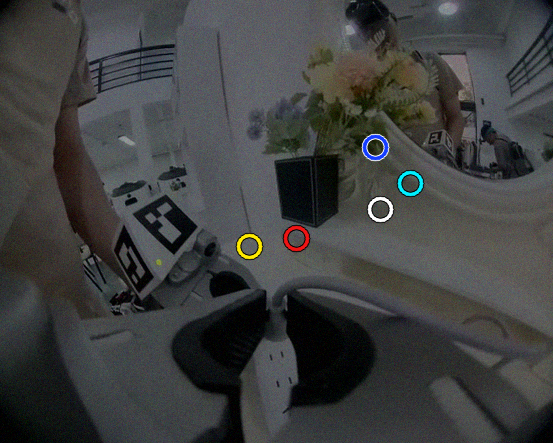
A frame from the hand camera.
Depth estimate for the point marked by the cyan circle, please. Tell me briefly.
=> 7.8 in from the camera.
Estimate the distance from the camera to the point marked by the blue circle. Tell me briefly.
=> Estimated at 6.7 in.
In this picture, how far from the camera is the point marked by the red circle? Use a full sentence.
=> The point marked by the red circle sits about 11.8 in away.
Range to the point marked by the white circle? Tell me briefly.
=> I'd estimate 10.3 in.
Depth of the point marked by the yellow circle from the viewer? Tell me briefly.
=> Roughly 17.0 in from the viewpoint.
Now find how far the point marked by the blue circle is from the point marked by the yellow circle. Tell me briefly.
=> Somewhere around 14.8 in.
